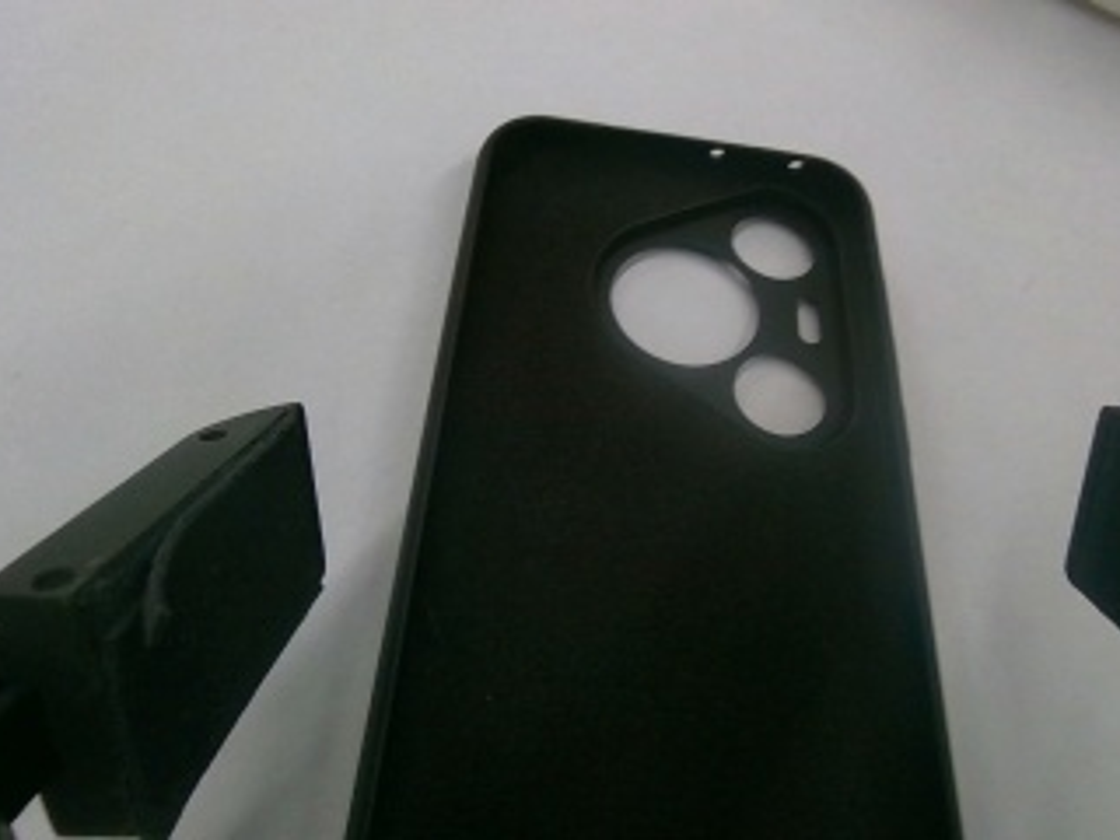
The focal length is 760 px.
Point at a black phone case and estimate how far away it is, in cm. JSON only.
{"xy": [656, 677], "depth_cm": 11.0}
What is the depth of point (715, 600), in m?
0.12
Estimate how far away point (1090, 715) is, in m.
0.12
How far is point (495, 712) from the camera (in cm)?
10.4
